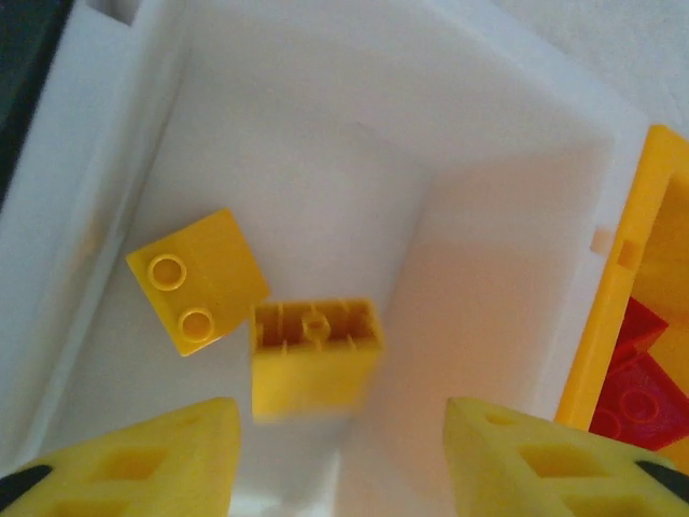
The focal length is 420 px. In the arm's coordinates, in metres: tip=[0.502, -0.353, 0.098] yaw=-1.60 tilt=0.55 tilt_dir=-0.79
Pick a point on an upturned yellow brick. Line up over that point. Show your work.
Upturned yellow brick: at (315, 355)
Where the gripper would land: (299, 377)
Offset right in the image ≈ 0.004 m
Offset up in the image ≈ 0.006 m
Image right, in the arm's axes = (cos(yaw), sin(yaw)) = (cos(-1.60), sin(-1.60)) = (-0.029, -1.000)
Image up, in the arm's axes = (-sin(yaw), cos(yaw)) = (1.000, -0.029)
Move = offset right * image right + offset up * image up = 0.004 * (-0.029, -1.000) + 0.006 * (1.000, -0.029) = (0.006, -0.004) m
Target = tip + move = (0.502, -0.353) + (0.006, -0.004) = (0.508, -0.357) m
Distance to move = sqrt(0.006^2 + (-0.004)^2) = 0.007 m
Lined up before moving (within 0.02 m)? 0.007 < 0.02, so yes
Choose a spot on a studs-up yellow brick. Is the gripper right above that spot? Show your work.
Studs-up yellow brick: at (197, 280)
Where the gripper would land: (299, 377)
Offset right in the image ≈ -0.026 m
Offset up in the image ≈ 0.027 m
Image right, in the arm's axes = (cos(yaw), sin(yaw)) = (cos(-1.60), sin(-1.60)) = (-0.029, -1.000)
Image up, in the arm's axes = (-sin(yaw), cos(yaw)) = (1.000, -0.029)
Move = offset right * image right + offset up * image up = -0.026 * (-0.029, -1.000) + 0.027 * (1.000, -0.029) = (0.028, 0.025) m
Target = tip + move = (0.502, -0.353) + (0.028, 0.025) = (0.530, -0.328) m
Distance to move = sqrt(0.028^2 + 0.025^2) = 0.038 m
Lined up (within 0.02 m)? 0.038 >= 0.02, so no
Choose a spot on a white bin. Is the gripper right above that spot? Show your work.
White bin: at (506, 215)
Where the gripper would land: (299, 377)
Offset right in the image ≈ 0.061 m
Offset up in the image ≈ 0.046 m
Image right, in the arm's axes = (cos(yaw), sin(yaw)) = (cos(-1.60), sin(-1.60)) = (-0.029, -1.000)
Image up, in the arm's axes = (-sin(yaw), cos(yaw)) = (1.000, -0.029)
Move = offset right * image right + offset up * image up = 0.061 * (-0.029, -1.000) + 0.046 * (1.000, -0.029) = (0.044, -0.062) m
Target = tip + move = (0.502, -0.353) + (0.044, -0.062) = (0.546, -0.415) m
Distance to move = sqrt(0.044^2 + (-0.062)^2) = 0.076 m
Lined up (within 0.02 m)? 0.076 >= 0.02, so no
